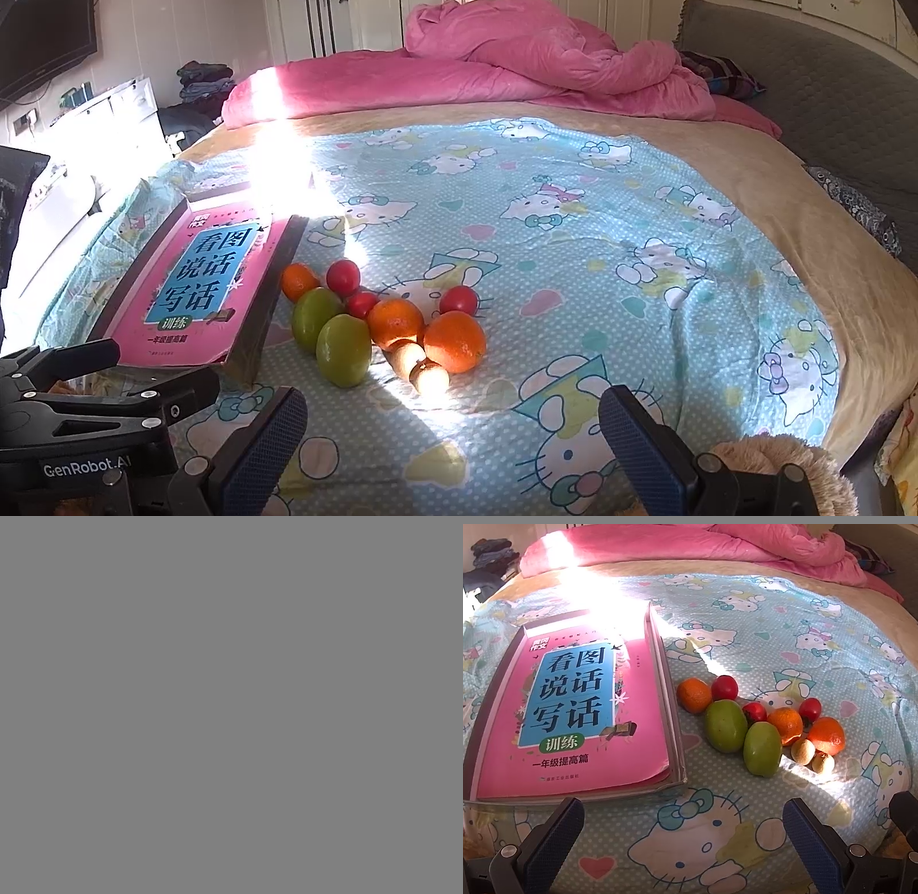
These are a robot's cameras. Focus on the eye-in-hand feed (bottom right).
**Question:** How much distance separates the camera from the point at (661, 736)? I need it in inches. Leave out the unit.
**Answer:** 8.7

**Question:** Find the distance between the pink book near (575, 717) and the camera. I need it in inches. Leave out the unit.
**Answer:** 9.1

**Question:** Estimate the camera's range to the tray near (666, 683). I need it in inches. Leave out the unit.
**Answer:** 9.2

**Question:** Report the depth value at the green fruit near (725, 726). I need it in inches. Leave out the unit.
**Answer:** 8.5

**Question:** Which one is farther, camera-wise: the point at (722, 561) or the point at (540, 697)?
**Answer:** point at (722, 561)

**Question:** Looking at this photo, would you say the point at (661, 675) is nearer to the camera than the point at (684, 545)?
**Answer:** yes

